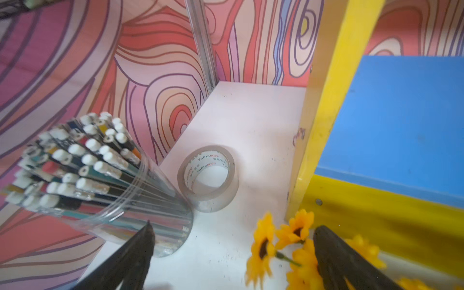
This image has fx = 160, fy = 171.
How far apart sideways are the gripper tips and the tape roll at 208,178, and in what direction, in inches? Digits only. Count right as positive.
-1.8

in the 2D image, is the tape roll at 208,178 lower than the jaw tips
no

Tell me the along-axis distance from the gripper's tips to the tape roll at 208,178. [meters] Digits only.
0.183

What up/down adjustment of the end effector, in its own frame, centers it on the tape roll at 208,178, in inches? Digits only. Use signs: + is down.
4.3

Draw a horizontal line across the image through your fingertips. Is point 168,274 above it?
no

